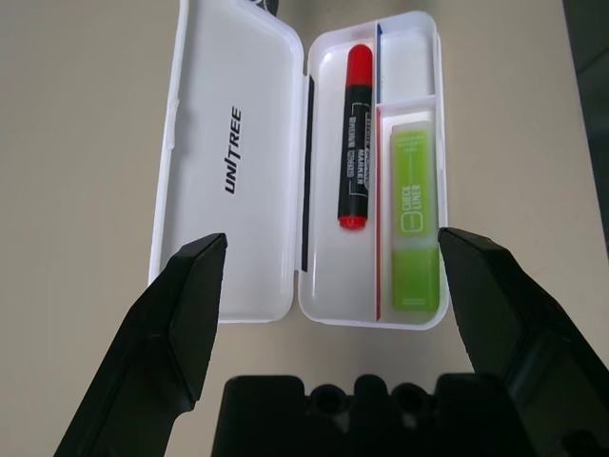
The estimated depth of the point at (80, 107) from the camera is 36.2 centimetres.
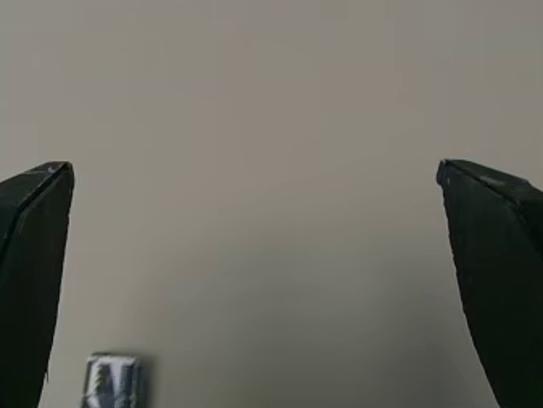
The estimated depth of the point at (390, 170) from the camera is 24.9 centimetres.
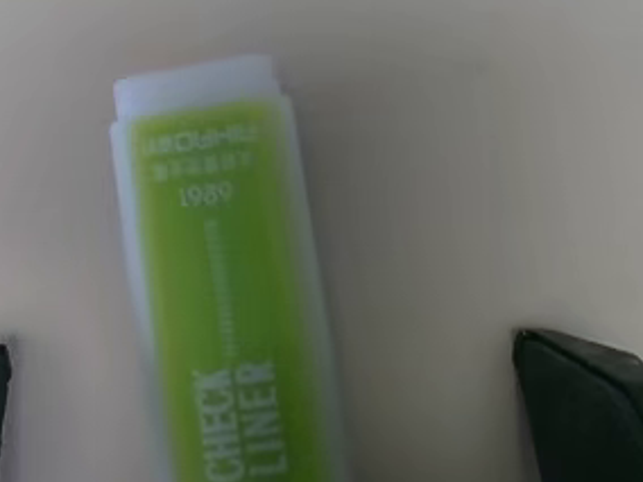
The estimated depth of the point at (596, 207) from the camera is 12.7 centimetres.
